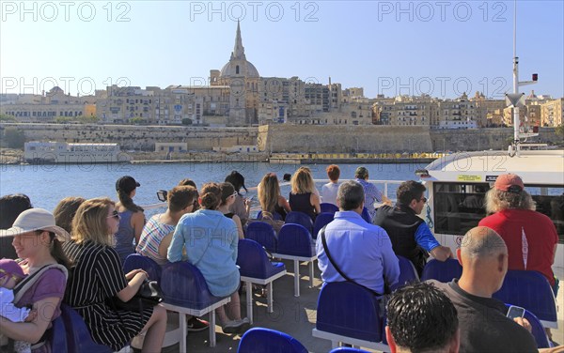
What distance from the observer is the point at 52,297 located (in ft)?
5.84

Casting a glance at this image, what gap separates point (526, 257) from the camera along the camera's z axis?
2.30 meters

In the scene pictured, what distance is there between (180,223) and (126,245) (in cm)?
78

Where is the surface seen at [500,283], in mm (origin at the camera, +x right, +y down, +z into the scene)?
(736, 360, 1538)

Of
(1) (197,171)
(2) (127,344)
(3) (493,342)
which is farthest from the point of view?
(1) (197,171)

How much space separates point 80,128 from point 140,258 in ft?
214

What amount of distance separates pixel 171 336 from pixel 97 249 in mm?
905

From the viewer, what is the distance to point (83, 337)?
1937 mm

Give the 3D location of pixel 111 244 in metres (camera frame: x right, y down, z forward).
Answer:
(-0.81, 0.32, 2.17)

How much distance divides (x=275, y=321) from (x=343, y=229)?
114 cm

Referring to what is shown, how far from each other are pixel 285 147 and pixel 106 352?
61058 mm

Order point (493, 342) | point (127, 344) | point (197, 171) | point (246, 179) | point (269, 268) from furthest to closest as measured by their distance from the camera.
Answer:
point (197, 171) → point (246, 179) → point (269, 268) → point (127, 344) → point (493, 342)

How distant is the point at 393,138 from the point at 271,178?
62857mm

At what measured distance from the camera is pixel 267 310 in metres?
3.27

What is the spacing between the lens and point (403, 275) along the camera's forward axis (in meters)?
2.45

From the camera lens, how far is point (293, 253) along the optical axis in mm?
3713

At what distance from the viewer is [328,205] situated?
4.94m

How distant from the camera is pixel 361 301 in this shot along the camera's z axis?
213 cm

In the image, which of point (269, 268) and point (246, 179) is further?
point (246, 179)

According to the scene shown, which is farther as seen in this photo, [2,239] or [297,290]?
[297,290]

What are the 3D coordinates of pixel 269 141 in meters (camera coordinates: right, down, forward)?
(-1.74, -4.84, 62.62)

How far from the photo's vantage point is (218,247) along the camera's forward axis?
2.69m

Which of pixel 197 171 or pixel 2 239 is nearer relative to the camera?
pixel 2 239
